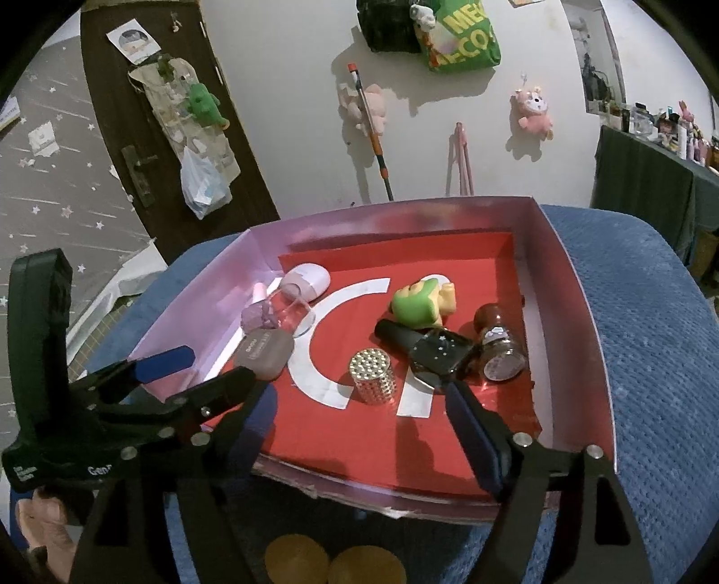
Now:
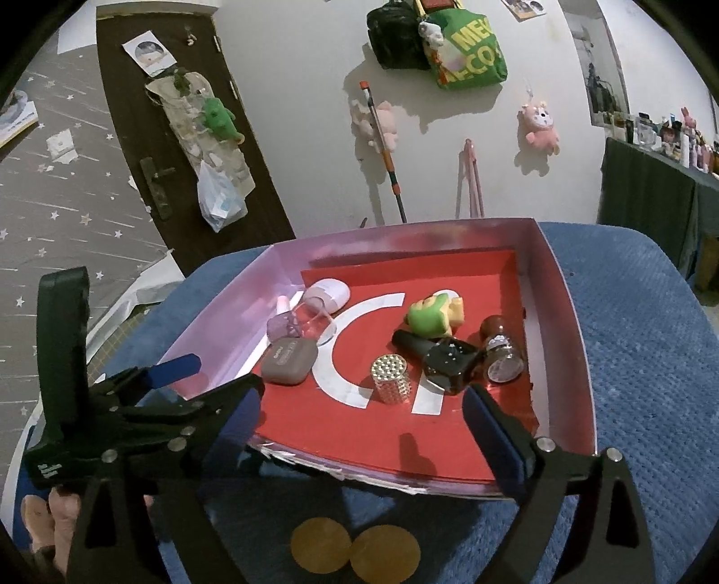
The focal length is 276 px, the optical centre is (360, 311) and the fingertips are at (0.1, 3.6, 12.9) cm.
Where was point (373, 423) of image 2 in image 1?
[353, 427]
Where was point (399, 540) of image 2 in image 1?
[380, 565]
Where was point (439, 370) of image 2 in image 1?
[427, 367]
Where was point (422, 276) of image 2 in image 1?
[409, 260]
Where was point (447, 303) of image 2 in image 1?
[436, 289]
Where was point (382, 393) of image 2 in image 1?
[363, 393]
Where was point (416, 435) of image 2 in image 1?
[401, 440]
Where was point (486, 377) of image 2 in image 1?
[482, 375]
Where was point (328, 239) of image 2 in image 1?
[309, 221]
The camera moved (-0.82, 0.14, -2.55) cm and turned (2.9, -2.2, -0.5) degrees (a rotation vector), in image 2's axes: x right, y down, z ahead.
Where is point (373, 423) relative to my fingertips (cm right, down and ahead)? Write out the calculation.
Match in image 1: (353, 427)
Lens distortion: small
Corrected for the turn = (353, 427) rotated by (-2.9, 2.2, 0.5) degrees = (362, 444)
Disparity in y = 444 − 423 = 21 px
Pixels from centre = 444 − 311 = 133 px
Depth = (focal length × move down − pixels from centre × move ahead) / disparity = (276 × 0.14 − 133 × (-2.55)) / 21 = (38.64 − (-339.15)) / 21 = 377.79 / 21 = 18.0 cm
Right of the camera ≈ 0.9 cm
Down from the camera ≈ 7.8 cm
Offset = (right, down, depth) − fingertips = (0.9, 7.8, 18.0) − (0.1, 3.6, 12.9) = (0.8, 4.2, 5.1) cm
Between the fingers? no
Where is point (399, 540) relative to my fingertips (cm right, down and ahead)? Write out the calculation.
Match in image 1: (380, 565)
Lens distortion: too large to triangulate
Depth by eye ≈ 10.6 cm
Right of the camera ≈ 2.1 cm
Down from the camera ≈ 11.9 cm
Offset = (right, down, depth) − fingertips = (2.1, 11.9, 10.6) − (0.1, 3.6, 12.9) = (2.0, 8.3, -2.3) cm
Between the fingers? no
